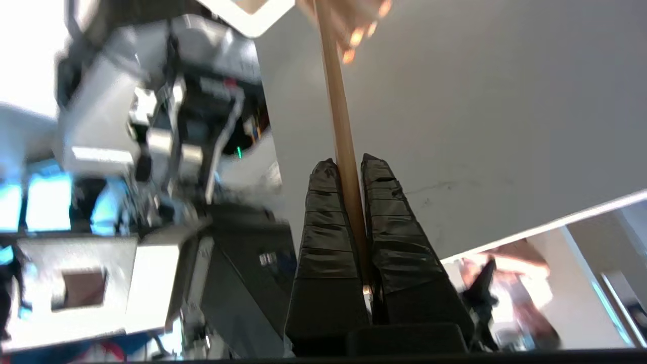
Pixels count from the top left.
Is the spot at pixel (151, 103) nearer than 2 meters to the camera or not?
yes
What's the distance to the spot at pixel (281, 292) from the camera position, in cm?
41.3 centimeters
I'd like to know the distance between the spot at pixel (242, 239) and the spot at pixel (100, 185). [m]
1.202 meters
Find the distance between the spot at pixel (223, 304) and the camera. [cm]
45.5 centimeters
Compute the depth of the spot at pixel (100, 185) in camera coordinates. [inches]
54.6 inches
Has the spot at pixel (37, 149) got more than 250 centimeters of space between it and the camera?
no
